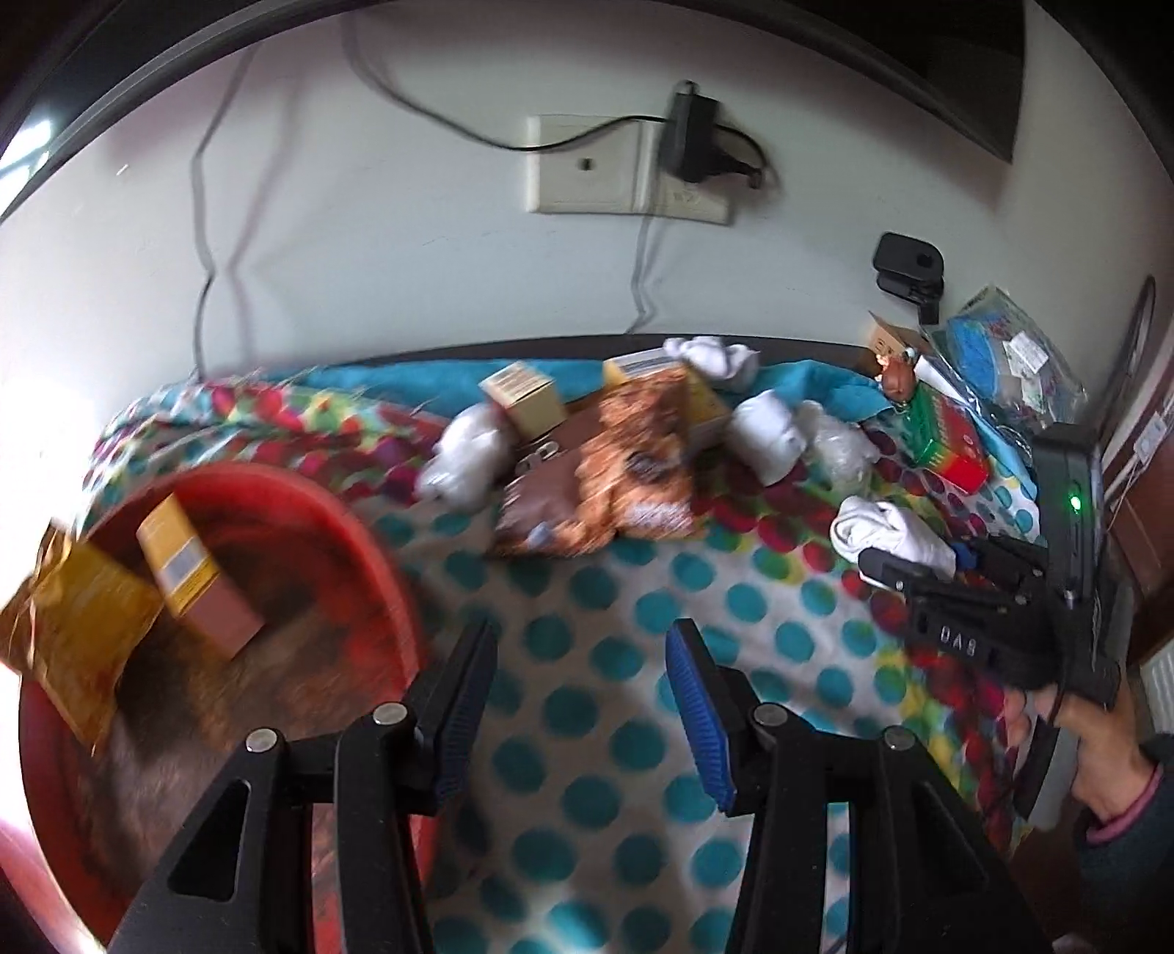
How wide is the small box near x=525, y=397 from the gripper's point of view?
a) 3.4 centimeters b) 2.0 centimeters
a
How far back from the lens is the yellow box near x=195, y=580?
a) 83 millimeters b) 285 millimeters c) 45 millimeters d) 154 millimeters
d
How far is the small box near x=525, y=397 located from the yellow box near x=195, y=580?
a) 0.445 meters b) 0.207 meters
b
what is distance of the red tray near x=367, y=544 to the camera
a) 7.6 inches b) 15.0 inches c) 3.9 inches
a
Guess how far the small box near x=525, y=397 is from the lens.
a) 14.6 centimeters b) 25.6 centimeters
b
